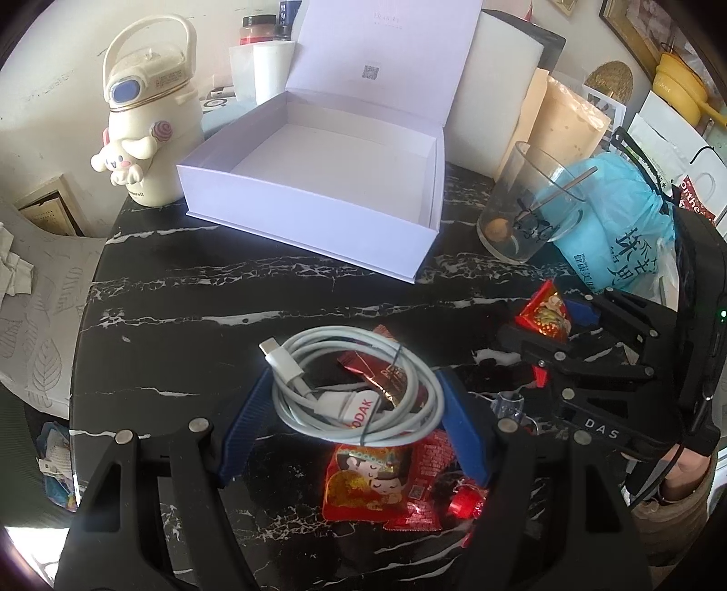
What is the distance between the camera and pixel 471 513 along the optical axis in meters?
0.120

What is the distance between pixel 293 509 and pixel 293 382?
3.70 inches

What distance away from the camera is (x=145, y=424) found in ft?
0.431

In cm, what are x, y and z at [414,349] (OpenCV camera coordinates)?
(4.4, 4.2, 19.6)

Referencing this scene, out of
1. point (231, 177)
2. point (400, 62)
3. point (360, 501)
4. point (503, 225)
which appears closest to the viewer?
point (360, 501)

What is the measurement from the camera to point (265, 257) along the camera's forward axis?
0.713ft

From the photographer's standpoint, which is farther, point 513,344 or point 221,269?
point 221,269

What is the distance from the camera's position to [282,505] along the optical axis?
0.125 metres

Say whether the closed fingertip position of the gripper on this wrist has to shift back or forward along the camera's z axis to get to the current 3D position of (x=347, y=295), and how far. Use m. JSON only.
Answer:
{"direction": "forward", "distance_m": 0.081}

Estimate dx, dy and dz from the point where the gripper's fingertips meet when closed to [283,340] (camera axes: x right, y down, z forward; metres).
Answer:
(-0.048, -0.002, 0.054)

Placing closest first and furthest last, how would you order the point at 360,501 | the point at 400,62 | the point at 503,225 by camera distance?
1. the point at 360,501
2. the point at 503,225
3. the point at 400,62

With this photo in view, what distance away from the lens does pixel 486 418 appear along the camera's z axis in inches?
2.88

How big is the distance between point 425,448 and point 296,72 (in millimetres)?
435

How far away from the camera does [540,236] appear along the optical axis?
0.216 m

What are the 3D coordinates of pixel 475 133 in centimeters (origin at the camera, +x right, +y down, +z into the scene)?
(16.9, -22.0, 31.5)

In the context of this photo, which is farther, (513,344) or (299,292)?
(299,292)

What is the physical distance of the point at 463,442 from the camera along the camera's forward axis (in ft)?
0.241

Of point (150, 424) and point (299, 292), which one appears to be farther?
point (299, 292)

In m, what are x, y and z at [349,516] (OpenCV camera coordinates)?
(-0.002, 0.111, 0.105)

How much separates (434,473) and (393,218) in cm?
16.5

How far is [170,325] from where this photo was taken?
17.2 centimetres

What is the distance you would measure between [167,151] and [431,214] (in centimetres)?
23.6

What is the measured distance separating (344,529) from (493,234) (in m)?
0.278

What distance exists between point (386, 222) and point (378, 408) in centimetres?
12.7

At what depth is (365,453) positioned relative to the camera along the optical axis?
130 mm

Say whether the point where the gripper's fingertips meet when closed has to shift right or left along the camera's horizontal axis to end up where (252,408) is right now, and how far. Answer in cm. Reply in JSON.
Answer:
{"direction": "left", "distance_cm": 3.3}

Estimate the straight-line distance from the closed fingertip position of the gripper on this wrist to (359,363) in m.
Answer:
0.046
